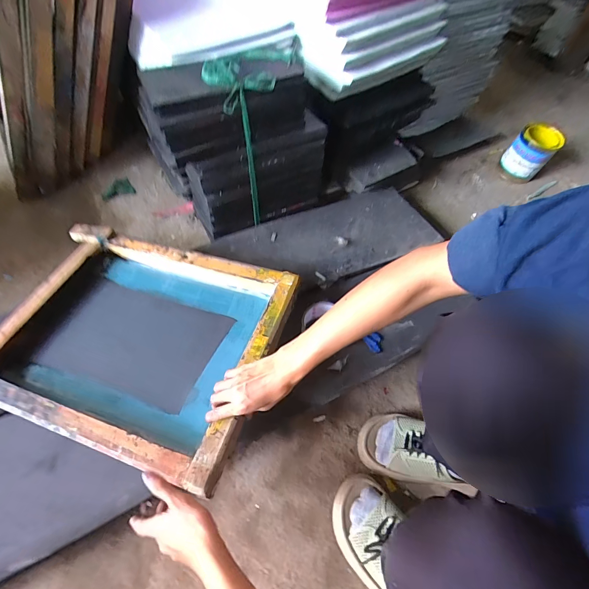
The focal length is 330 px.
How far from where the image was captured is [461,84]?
3.193ft

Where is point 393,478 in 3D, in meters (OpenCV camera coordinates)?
(0.168, 0.311, 0.558)

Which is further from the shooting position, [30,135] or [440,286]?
[30,135]

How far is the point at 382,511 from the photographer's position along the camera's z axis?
49.4 cm

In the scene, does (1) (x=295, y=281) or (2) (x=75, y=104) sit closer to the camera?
(1) (x=295, y=281)

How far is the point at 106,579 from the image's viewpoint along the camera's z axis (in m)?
0.487

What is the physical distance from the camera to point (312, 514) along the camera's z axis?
537 millimetres

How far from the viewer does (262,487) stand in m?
0.551

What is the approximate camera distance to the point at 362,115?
34.47 inches

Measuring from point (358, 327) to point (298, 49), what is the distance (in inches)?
28.58

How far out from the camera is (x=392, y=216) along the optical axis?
0.825 metres

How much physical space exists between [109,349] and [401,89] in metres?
0.915

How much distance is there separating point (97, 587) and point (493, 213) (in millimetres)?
706

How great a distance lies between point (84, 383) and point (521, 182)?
126.4cm

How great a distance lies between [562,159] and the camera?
1.109m

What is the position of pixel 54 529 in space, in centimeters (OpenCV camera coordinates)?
(-34.5, 33.9, 47.5)

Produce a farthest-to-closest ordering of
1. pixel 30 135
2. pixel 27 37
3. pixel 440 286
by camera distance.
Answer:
pixel 30 135 → pixel 27 37 → pixel 440 286

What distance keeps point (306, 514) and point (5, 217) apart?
977 millimetres

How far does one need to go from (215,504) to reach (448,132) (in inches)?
51.94

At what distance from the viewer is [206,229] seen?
2.686 feet

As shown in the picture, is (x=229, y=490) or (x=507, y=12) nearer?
(x=229, y=490)

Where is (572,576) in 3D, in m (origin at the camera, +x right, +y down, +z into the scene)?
(0.144, 0.146, 0.171)

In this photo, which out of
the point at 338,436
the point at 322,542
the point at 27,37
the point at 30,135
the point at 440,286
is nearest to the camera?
the point at 440,286
